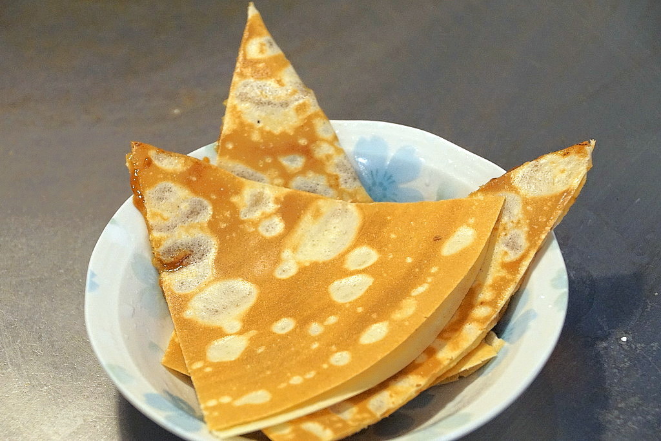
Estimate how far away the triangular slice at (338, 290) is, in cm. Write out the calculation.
Edges: (133, 202), (503, 202)
True size ≈ 13.1 cm
Size in pixels = 503 − 133 = 370 px
Focal length ≈ 2050 px
Depth = focal length × true size / size in pixels = 2050 × 13.1 / 370 = 72.6 cm
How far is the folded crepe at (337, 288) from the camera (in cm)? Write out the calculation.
Edges: (133, 203), (503, 203)
True size ≈ 13.1 cm
Size in pixels = 503 − 133 = 370 px
Depth = focal length × true size / size in pixels = 2050 × 13.1 / 370 = 72.6 cm
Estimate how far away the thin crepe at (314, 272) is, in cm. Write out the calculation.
Edges: (132, 198), (502, 198)
True size ≈ 13.1 cm
Size in pixels = 502 − 132 = 370 px
Depth = focal length × true size / size in pixels = 2050 × 13.1 / 370 = 72.6 cm
